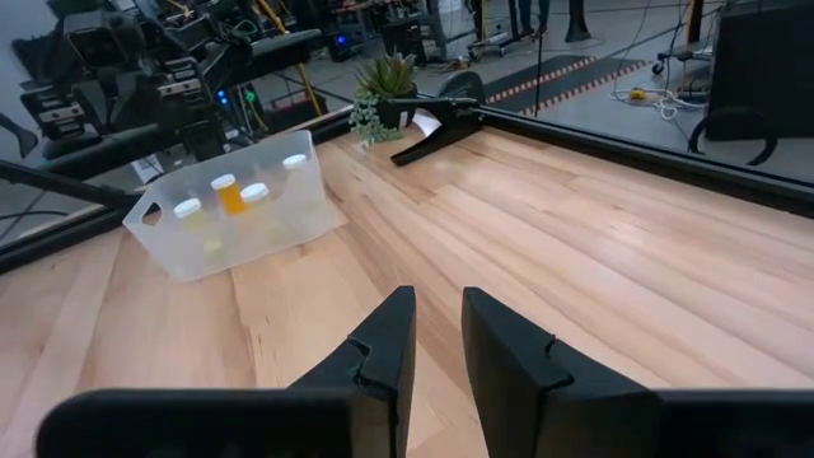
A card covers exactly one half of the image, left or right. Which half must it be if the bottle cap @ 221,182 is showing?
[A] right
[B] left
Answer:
A
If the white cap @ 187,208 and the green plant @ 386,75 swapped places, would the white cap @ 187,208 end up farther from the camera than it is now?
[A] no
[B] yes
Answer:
B
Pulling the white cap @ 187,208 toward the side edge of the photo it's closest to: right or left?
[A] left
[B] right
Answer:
A
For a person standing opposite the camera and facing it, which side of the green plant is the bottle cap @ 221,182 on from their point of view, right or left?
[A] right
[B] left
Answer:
A
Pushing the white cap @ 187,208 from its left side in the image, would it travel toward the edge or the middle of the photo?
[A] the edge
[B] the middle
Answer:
B
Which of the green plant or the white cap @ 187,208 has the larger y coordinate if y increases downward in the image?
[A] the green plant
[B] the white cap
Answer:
B
